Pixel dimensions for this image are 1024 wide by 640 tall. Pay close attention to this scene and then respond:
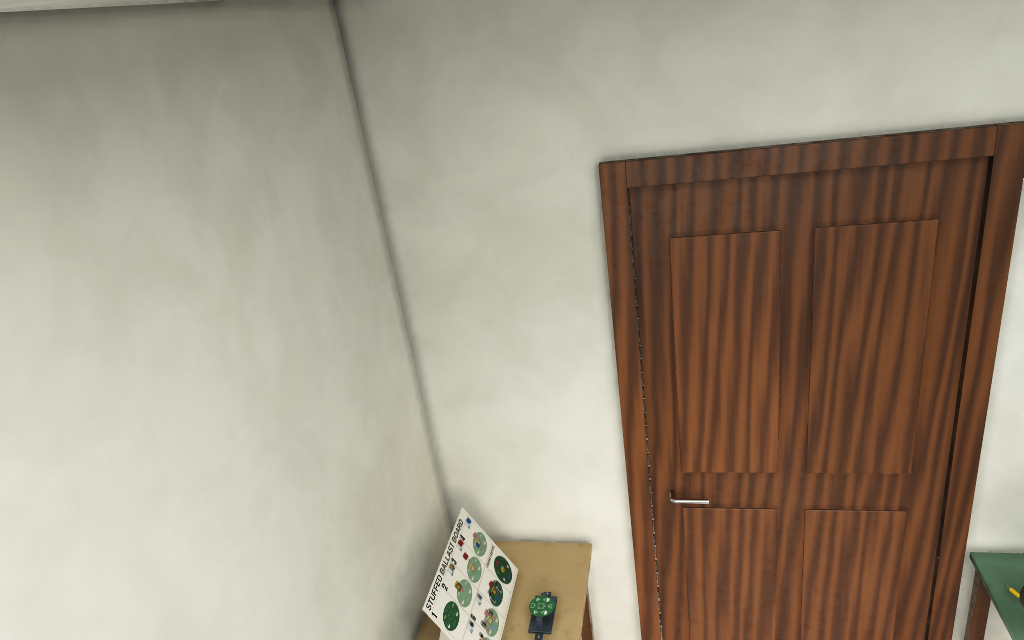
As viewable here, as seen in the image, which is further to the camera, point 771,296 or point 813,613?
point 813,613

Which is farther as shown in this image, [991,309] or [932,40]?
[991,309]

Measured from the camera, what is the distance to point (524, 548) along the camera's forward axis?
2459mm

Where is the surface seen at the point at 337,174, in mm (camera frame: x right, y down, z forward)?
(-450, -375, 1828)

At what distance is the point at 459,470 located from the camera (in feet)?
7.995

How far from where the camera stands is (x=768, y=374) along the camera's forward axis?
203.8 centimetres

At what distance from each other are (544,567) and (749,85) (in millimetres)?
1605

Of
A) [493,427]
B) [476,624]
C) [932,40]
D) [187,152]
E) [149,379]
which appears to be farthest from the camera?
[493,427]

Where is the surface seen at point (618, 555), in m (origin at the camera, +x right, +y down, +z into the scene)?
(0.370, 0.817, 2.462)

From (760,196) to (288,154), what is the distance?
3.849 ft

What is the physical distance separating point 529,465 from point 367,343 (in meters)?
0.747

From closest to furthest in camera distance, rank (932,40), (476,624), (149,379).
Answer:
(149,379)
(932,40)
(476,624)

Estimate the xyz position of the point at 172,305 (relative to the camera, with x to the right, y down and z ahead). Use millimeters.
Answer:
(-581, -25, 1214)

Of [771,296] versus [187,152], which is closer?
[187,152]

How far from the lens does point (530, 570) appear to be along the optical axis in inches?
92.93

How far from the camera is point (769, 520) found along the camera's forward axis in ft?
7.388

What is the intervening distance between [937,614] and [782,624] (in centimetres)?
47.5

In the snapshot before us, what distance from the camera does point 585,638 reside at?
2.560 metres

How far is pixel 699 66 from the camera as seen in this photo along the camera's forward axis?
5.727 feet

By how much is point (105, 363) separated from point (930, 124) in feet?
5.960

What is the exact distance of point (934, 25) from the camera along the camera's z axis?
161.4 cm

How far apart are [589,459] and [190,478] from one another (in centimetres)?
135.9

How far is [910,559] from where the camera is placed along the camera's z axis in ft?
7.290
